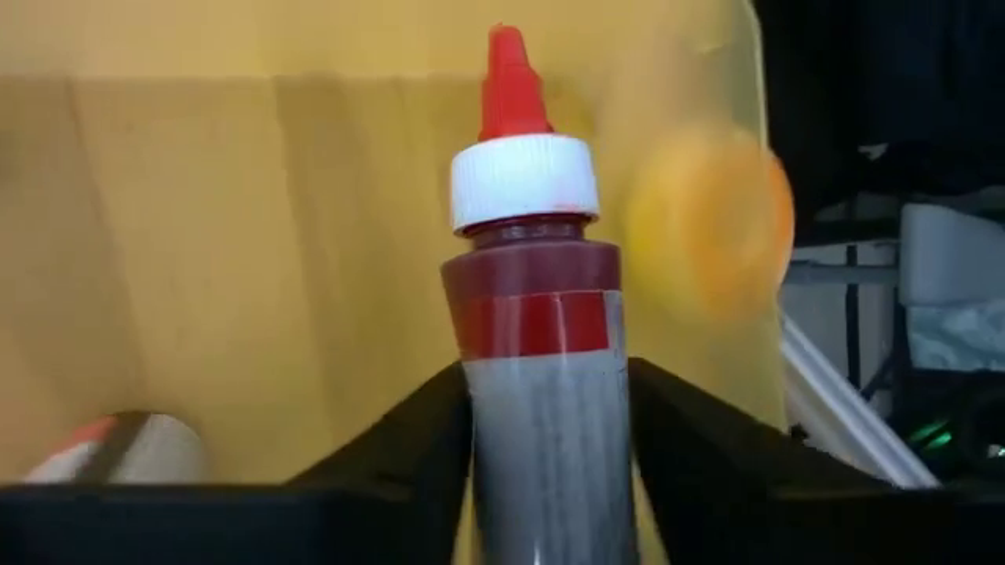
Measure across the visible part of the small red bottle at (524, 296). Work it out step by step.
Physical span: about 2.9 cm
Endpoints: (450, 301), (619, 291)
Apparent span = sqrt((619 - 450)^2 + (301 - 291)^2) = 169 px
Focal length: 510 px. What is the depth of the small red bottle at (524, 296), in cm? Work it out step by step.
Distance from the camera = focal length * physical span / apparent span = 510 * 2.9 / 169 = 8.8 cm
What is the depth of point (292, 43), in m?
0.140
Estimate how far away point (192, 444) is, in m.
0.131
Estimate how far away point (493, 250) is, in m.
0.083
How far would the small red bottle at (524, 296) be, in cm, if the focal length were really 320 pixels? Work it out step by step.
Distance from the camera = focal length * physical span / apparent span = 320 * 2.9 / 169 = 5.5 cm
